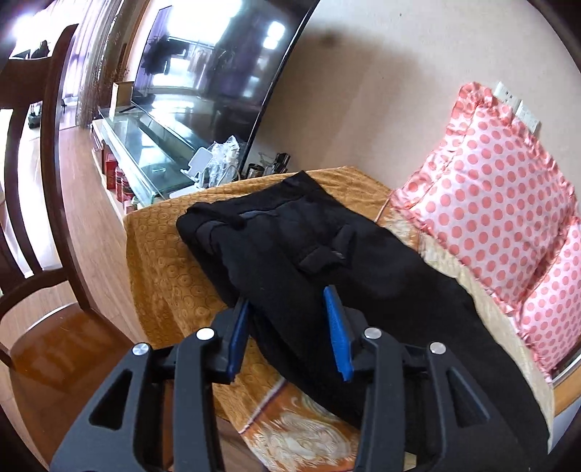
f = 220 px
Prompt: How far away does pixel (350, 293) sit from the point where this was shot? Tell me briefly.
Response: 6.5 in, roughly.

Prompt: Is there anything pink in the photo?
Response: Yes, there is a pink patterned pillow on the right.

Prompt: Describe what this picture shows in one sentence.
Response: A black gripper reaches toward a dark garment lying on a bed with a patterned cover, with a wooden chair on the left, a large screen behind and pink pillows on the right.

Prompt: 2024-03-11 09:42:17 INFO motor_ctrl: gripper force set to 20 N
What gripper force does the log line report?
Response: The log reports a gripper force of 20 N.

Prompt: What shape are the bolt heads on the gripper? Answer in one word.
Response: Round

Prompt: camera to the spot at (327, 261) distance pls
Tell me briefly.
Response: Roughly 6.9 in.

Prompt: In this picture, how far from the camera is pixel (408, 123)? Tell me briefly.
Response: Maybe 20.8 in.

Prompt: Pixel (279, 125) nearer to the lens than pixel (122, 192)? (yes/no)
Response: Yes

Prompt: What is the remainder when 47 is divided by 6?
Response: The remainder is 5.

